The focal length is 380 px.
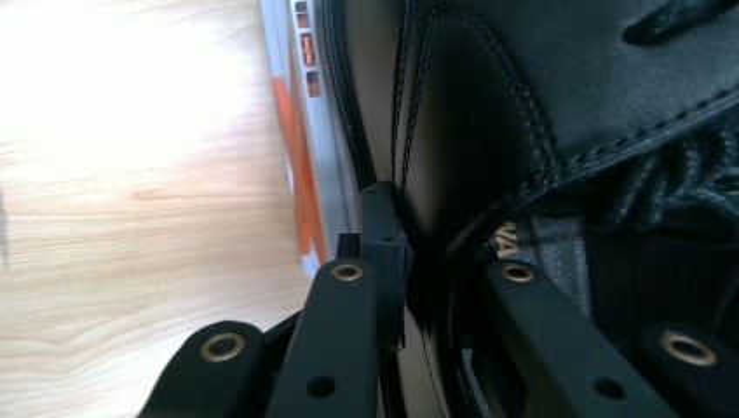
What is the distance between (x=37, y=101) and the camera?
0.264m

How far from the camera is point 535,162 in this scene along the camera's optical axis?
0.064 m

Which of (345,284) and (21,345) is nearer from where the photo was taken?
(345,284)

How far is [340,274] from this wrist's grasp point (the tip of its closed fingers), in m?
0.040

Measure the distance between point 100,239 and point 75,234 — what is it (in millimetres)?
16

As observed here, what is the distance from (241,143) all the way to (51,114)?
130 millimetres

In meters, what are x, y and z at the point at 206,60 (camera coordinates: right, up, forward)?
(-0.125, 0.114, 0.288)

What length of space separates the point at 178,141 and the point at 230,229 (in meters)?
0.079

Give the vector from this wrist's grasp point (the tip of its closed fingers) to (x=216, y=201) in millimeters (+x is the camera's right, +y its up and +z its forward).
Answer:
(-134, 9, 196)

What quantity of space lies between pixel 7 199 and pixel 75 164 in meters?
0.050

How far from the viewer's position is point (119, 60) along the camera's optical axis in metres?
0.273

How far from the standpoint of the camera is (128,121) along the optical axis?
0.921ft

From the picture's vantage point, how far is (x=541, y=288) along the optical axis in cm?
7.1

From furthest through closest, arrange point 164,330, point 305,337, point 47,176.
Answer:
point 164,330 > point 47,176 > point 305,337

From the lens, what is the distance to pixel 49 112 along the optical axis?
0.267 m

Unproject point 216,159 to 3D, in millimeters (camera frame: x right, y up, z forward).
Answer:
(-122, 40, 302)

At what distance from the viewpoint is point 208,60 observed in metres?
0.288

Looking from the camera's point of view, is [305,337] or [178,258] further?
[178,258]

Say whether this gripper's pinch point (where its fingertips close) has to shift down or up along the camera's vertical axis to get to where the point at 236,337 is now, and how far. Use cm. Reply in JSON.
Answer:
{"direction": "down", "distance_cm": 1.9}

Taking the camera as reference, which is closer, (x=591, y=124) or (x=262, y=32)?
(x=591, y=124)

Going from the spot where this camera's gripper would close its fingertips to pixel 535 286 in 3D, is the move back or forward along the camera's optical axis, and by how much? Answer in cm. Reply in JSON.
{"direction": "back", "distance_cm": 4.0}

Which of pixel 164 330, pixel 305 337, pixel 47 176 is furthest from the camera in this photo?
pixel 164 330

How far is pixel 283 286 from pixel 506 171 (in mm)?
295

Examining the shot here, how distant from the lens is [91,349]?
299mm

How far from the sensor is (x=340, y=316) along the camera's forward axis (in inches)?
2.51

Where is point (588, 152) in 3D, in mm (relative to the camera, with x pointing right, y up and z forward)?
(36, 9, 62)
